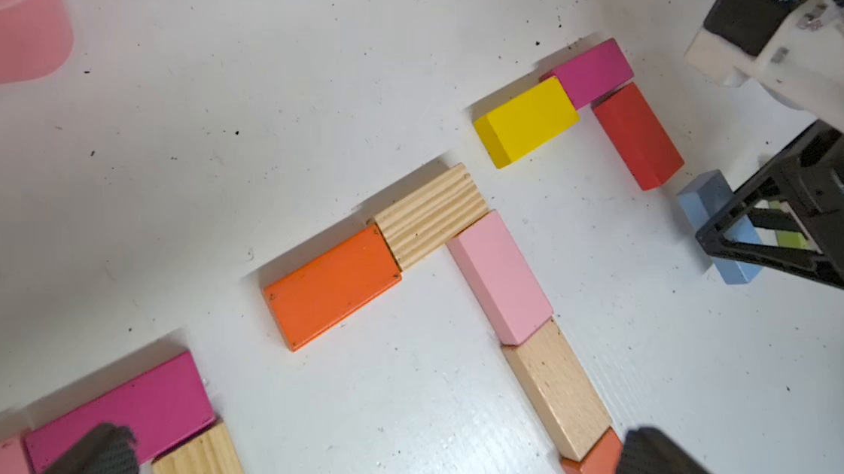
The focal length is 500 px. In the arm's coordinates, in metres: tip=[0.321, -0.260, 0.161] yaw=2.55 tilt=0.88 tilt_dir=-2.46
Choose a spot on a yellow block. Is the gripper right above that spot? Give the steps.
Yellow block: at (524, 120)
Spot straight below the gripper: (271, 404)
Error right in the picture ≈ 0.132 m
Error up in the picture ≈ 0.138 m
Picture right, in the arm's axes = (cos(yaw), sin(yaw)) = (cos(2.55), sin(2.55)) = (-0.830, 0.558)
Picture up, in the arm's axes = (-sin(yaw), cos(yaw)) = (-0.558, -0.830)
Move = error right × picture right + error up × picture up = 0.132 × (-0.830, 0.558) + 0.138 × (-0.558, -0.830) = (-0.187, -0.041) m
Goal = tip + move = (0.321, -0.260) + (-0.187, -0.041) = (0.134, -0.301) m
Distance to move = √((-0.187)² + (-0.041)²) = 0.191 m
Lined up (within 0.02 m)? 0.191 ≥ 0.02, so no
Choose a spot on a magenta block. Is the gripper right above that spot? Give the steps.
Magenta block: at (593, 70)
Spot straight below the gripper: (271, 404)
Error right in the picture ≈ 0.186 m
Error up in the picture ≈ 0.178 m
Picture right, in the arm's axes = (cos(yaw), sin(yaw)) = (cos(2.55), sin(2.55)) = (-0.830, 0.558)
Picture up, in the arm's axes = (-sin(yaw), cos(yaw)) = (-0.558, -0.830)
Move = error right × picture right + error up × picture up = 0.186 × (-0.830, 0.558) + 0.178 × (-0.558, -0.830) = (-0.254, -0.044) m
Goal = tip + move = (0.321, -0.260) + (-0.254, -0.044) = (0.067, -0.304) m
Distance to move = √((-0.254)² + (-0.044)²) = 0.258 m
Lined up (within 0.02 m)? 0.258 ≥ 0.02, so no
